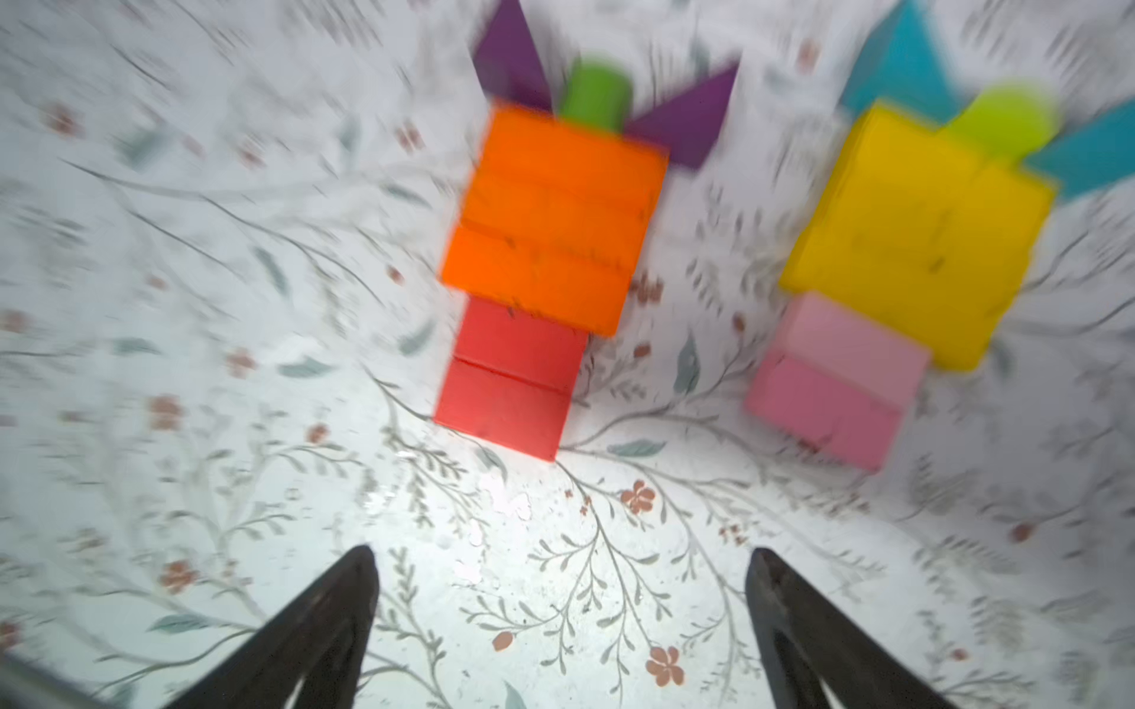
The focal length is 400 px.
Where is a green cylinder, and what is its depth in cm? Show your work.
Location: (597, 91)
Opposite edges: (587, 127), (609, 62)
Size in pixels = sqrt((609 - 587)^2 + (127 - 62)^2) = 69 px
Physical size: about 3.1 cm
Depth = focal length * physical size / size in pixels = 400 * 3.1 / 69 = 18.0 cm
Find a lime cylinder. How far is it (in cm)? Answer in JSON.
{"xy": [1006, 120], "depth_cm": 17.0}
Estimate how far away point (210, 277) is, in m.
0.21
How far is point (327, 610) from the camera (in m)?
0.08
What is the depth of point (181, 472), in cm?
20.5
